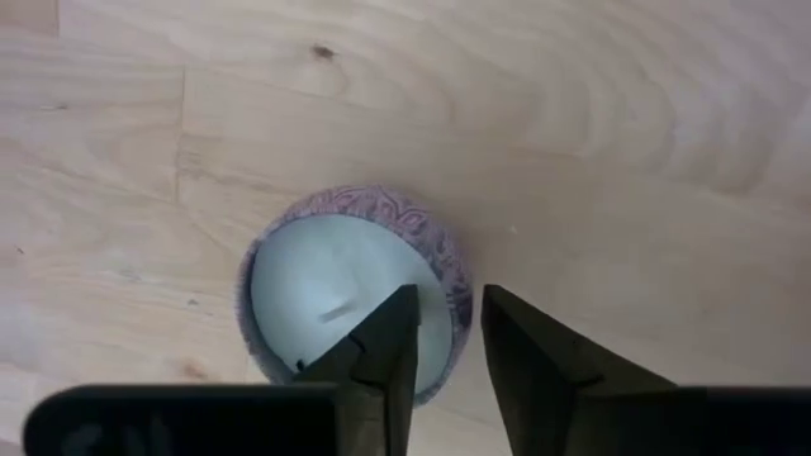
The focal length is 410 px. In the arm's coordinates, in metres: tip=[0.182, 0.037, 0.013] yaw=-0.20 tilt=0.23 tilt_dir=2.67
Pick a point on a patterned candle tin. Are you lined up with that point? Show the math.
Patterned candle tin: pixel (349, 298)
Where the gripper would land: (447, 300)
Gap right in the picture ≈ -0.026 m
Gap up in the picture ≈ 0.002 m
Picture right, in the arm's axes = (cos(yaw), sin(yaw)) = (cos(-0.20), sin(-0.20)) = (0.980, -0.199)
Picture up, in the arm's axes = (-sin(yaw), cos(yaw)) = (0.199, 0.980)
Move = gap right × picture right + gap up × picture up = -0.026 × (0.980, -0.199) + 0.002 × (0.199, 0.980) = (-0.025, 0.007) m
Target = tip + move = (0.182, 0.037) + (-0.025, 0.007) = (0.157, 0.044) m
Distance to move = √((-0.025)² + 0.007²) = 0.026 m
Lined up (within 0.02 m)? 0.026 ≥ 0.02, so no
